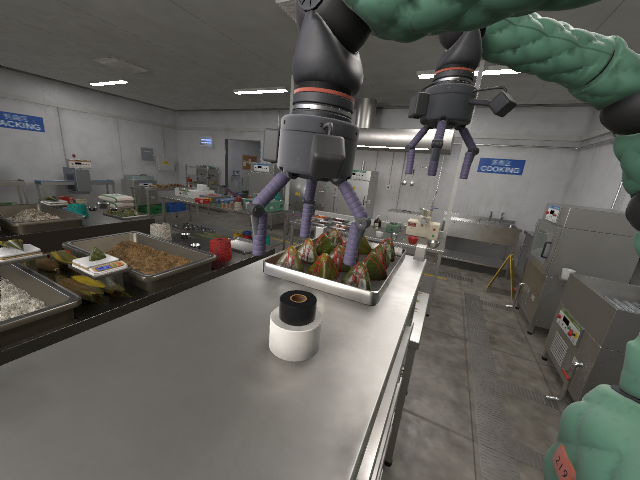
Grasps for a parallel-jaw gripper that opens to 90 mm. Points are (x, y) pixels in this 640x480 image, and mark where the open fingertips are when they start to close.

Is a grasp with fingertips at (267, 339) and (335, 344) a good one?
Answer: No

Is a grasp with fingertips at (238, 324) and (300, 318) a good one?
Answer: No

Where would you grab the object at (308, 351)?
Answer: [[268, 321], [326, 315]]

